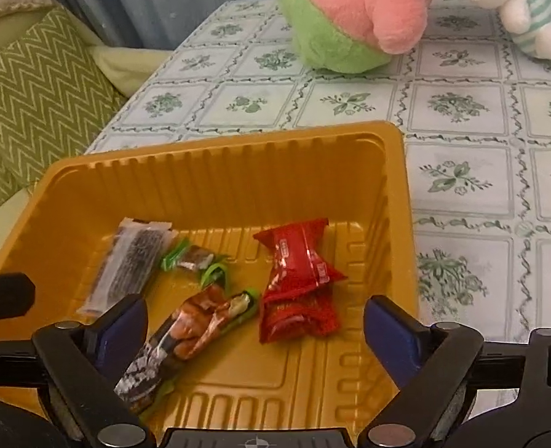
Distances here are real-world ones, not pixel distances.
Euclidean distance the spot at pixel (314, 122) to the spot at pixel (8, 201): 954 millimeters.
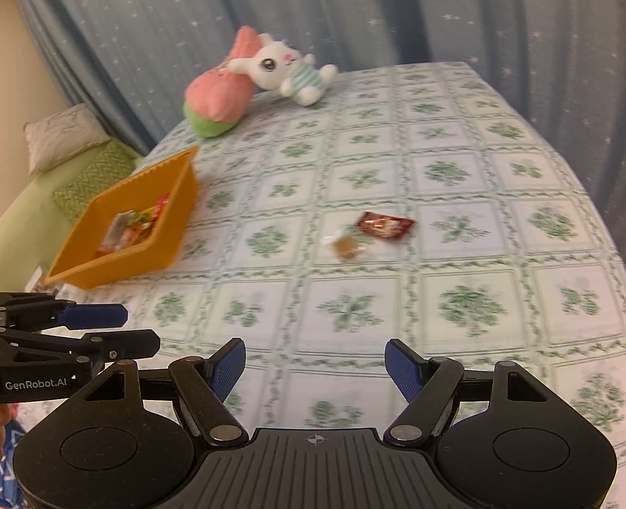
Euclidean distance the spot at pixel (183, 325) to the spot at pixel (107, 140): 1365 millimeters.
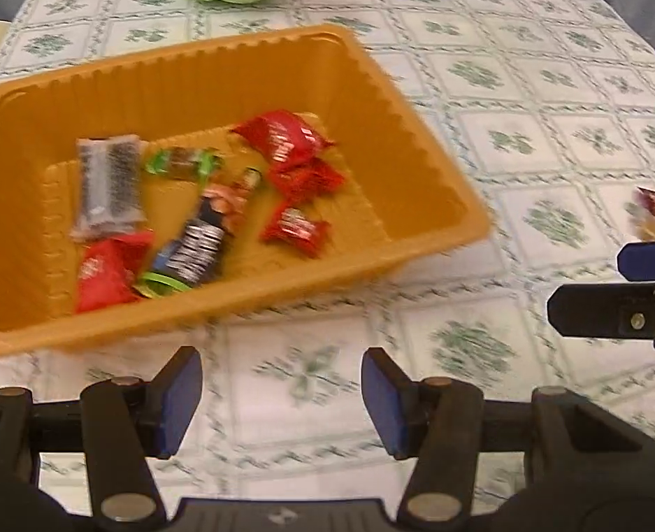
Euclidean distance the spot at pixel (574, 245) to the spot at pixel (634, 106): 245 millimeters.
